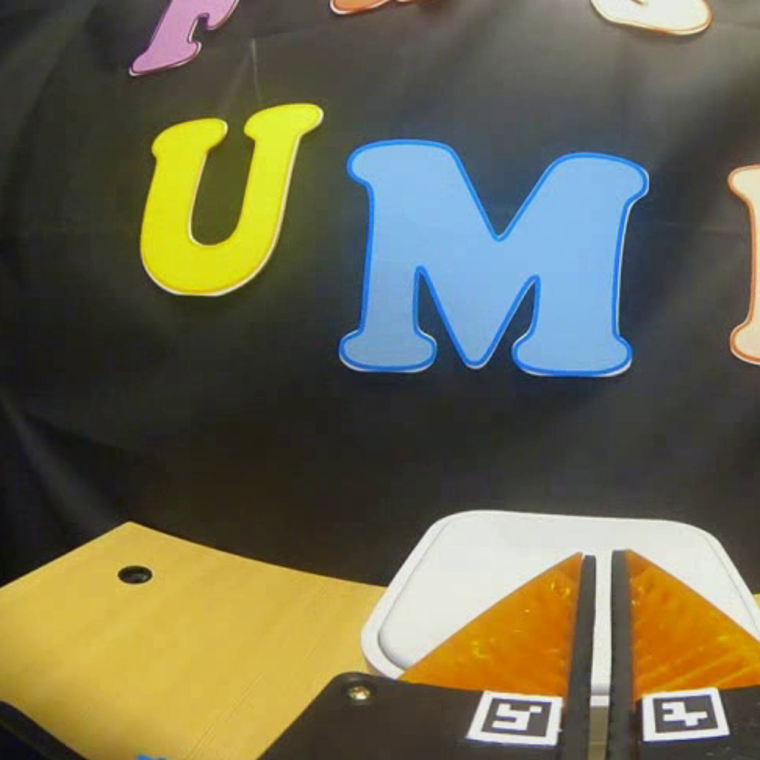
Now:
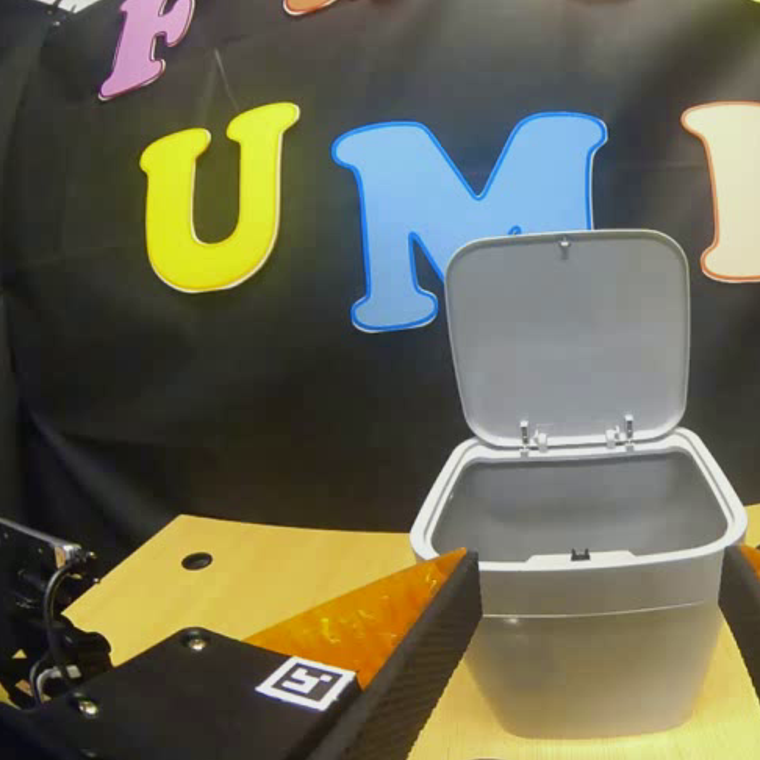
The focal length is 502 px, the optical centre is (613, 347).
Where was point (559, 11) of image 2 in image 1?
[614, 45]
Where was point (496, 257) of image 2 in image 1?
moved
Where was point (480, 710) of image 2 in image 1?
hidden
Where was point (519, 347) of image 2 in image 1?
moved
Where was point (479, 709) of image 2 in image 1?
hidden
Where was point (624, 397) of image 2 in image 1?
moved
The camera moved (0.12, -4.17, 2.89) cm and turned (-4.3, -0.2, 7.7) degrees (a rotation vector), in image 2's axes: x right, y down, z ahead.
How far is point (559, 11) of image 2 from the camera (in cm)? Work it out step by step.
Same point in image 1: (614, 45)
Lens distortion: too large to triangulate
Estimated depth ~ 58.3 cm
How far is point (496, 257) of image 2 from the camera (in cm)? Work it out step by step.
Same point in image 1: it moved, so can't triangulate
Estimated depth ~ 37.4 cm
